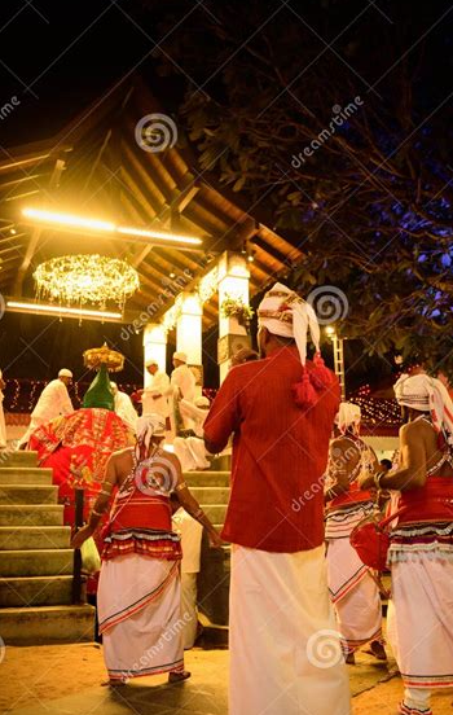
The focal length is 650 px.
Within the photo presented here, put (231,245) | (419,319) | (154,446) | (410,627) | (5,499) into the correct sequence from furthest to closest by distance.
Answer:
(231,245), (5,499), (419,319), (154,446), (410,627)

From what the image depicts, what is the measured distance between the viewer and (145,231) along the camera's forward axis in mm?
12519

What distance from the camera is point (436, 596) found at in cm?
358

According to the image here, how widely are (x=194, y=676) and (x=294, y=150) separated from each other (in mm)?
4427

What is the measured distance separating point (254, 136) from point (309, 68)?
694mm

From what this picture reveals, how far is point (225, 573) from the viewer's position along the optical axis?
6473mm

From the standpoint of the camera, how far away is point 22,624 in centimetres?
600

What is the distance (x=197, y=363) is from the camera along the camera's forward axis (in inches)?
534

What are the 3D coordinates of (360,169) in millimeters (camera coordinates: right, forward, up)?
(1136, 5609, 1587)

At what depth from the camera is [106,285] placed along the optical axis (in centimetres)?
1271

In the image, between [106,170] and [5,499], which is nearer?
[5,499]

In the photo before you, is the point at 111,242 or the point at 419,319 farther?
the point at 111,242

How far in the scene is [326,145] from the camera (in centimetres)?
569

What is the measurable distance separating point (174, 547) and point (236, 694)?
2121 millimetres

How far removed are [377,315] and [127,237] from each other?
7.18 meters

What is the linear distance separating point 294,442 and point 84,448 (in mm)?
6675

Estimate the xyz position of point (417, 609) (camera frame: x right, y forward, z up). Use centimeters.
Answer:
(108, 358, -143)

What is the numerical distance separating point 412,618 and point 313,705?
3.99 ft

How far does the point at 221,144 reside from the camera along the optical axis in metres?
5.79

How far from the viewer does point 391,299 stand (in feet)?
20.8

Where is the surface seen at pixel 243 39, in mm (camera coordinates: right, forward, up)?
(140, 5299, 2485)

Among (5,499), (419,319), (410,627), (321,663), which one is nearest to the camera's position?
(321,663)

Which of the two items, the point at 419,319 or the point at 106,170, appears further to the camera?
the point at 106,170
